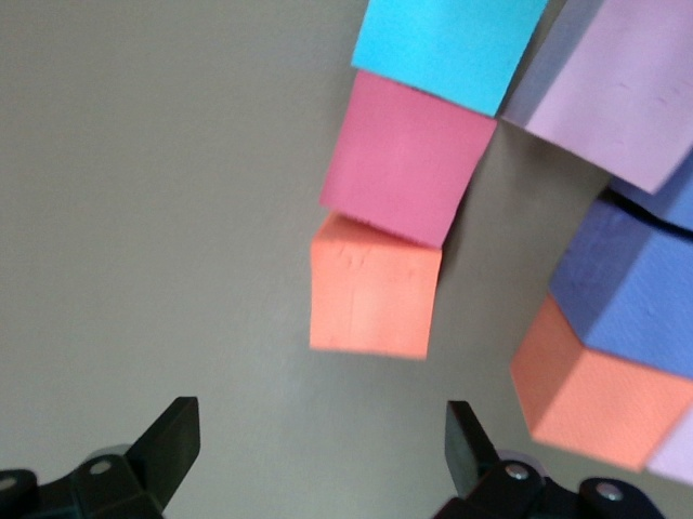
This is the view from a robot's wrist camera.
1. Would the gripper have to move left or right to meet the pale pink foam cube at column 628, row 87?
right
